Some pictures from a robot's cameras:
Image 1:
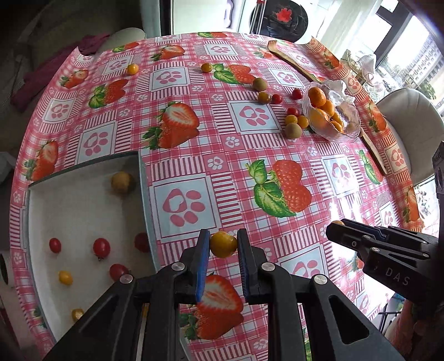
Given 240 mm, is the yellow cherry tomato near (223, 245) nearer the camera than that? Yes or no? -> Yes.
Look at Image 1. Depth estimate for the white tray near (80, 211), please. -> 166 mm.
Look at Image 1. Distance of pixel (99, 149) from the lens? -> 201 mm.
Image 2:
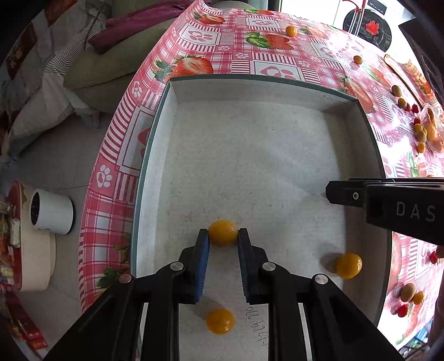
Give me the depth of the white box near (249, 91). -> 155 mm.
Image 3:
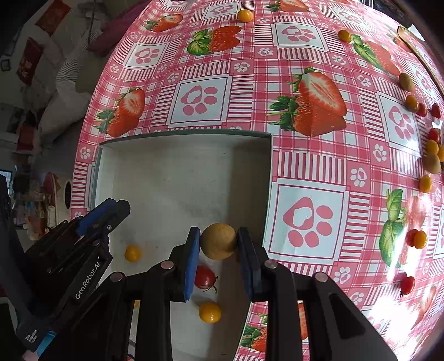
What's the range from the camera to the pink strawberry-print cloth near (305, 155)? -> 139 mm.
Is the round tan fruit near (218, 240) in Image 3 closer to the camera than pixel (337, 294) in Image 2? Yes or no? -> No.
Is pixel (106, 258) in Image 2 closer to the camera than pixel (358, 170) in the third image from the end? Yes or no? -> Yes.
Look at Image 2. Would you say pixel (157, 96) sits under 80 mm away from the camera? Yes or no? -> No.
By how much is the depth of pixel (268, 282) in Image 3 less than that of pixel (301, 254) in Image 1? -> 126 mm.
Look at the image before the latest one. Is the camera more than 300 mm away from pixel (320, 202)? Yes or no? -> No.
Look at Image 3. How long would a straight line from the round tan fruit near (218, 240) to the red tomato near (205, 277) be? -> 58 mm.
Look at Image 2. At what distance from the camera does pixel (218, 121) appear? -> 162 mm.
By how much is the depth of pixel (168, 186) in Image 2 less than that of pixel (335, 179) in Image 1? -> 91 mm.
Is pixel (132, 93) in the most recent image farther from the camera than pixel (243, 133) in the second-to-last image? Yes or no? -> Yes.
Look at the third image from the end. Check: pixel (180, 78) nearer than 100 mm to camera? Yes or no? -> No.
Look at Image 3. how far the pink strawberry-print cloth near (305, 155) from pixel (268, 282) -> 117 mm.
